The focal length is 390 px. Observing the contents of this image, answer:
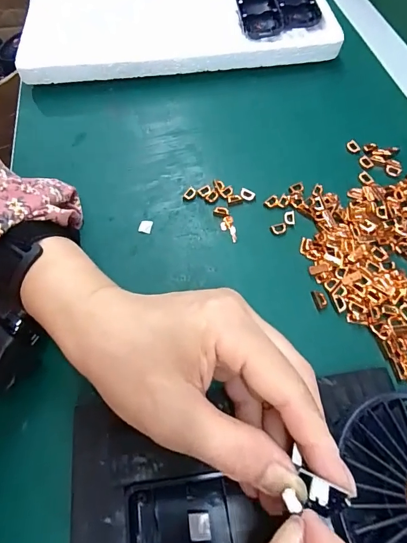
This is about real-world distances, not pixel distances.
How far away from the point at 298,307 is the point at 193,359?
12.8cm

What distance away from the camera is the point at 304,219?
319 millimetres

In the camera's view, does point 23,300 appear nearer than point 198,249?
Yes

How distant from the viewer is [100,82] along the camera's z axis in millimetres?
374

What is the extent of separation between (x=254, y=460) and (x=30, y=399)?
0.153m

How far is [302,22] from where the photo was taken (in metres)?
0.390

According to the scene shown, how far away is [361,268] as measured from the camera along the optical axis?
302 millimetres

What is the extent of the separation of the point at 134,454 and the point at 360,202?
0.241 metres

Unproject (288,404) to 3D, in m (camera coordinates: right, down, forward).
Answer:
(0.035, 0.050, 0.190)

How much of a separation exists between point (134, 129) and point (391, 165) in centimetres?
23.8

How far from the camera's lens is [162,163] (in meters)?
0.338

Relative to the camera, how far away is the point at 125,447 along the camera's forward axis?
237 millimetres

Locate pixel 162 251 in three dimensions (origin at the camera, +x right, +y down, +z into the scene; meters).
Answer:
(-0.034, -0.021, 0.311)

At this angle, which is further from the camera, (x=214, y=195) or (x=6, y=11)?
(x=6, y=11)

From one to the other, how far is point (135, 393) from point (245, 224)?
17.1cm

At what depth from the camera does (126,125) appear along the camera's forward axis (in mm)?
358

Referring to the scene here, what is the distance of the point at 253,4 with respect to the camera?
1.336ft

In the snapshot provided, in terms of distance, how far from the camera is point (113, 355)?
0.195 metres

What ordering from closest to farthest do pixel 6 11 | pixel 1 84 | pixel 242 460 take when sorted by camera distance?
pixel 242 460
pixel 1 84
pixel 6 11

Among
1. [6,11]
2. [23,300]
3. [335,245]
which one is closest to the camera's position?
[23,300]

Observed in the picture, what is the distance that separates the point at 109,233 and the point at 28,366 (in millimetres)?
115

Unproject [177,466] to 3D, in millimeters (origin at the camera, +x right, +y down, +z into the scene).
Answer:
(-16, 94, 237)
